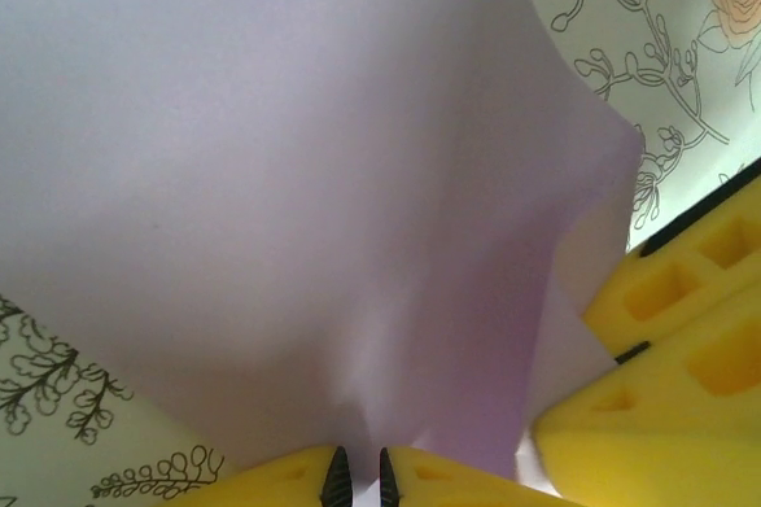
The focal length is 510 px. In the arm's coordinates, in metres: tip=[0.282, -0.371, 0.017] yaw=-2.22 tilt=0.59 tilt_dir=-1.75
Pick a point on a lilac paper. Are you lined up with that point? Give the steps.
Lilac paper: pixel (288, 197)
Going straight down, the gripper lands at: (355, 462)
Error right in the picture ~ -0.012 m
Error up in the picture ~ 0.050 m
Picture right, in the arm's axes = (cos(yaw), sin(yaw)) = (cos(-2.22), sin(-2.22)) = (-0.605, -0.797)
Picture up, in the arm's axes = (-sin(yaw), cos(yaw)) = (0.797, -0.605)
Move = error right * picture right + error up * picture up = -0.012 * (-0.605, -0.797) + 0.050 * (0.797, -0.605) = (0.047, -0.021) m
Goal = tip + move = (0.282, -0.371) + (0.047, -0.021) = (0.329, -0.392) m
Length of the move = sqrt(0.047**2 + (-0.021)**2) = 0.051 m
Lined up (within 0.02 m)? 0.051 >= 0.02, so no
